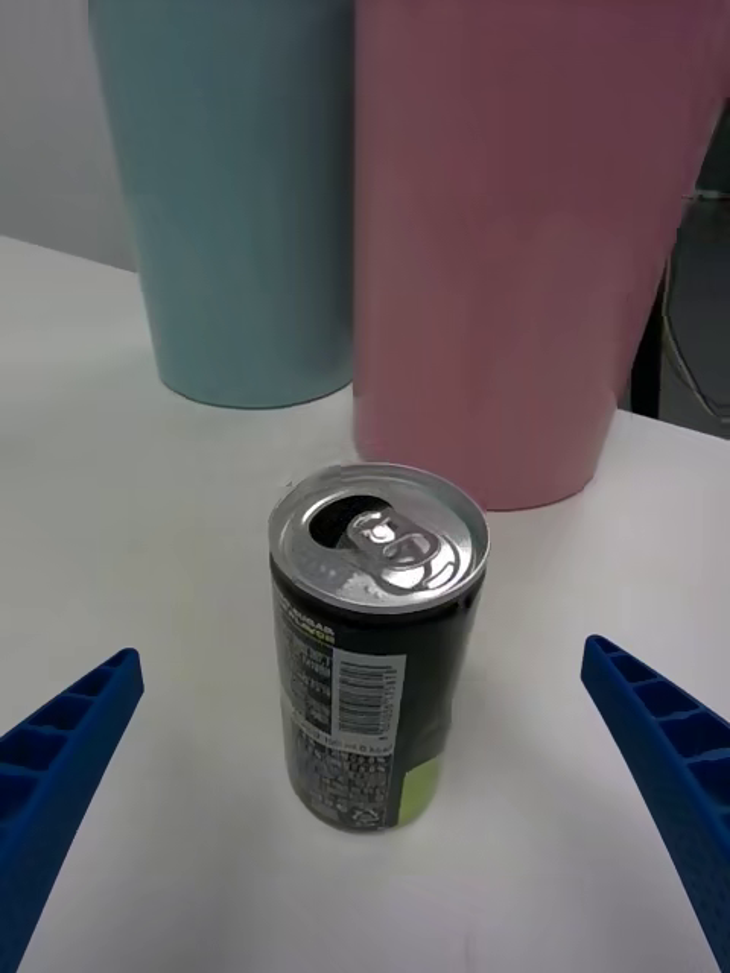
### how wide the can located at (x=374, y=646) is?
4.6 cm

### What's the z-distance of the can located at (x=374, y=646) from the camera?
12.8 cm

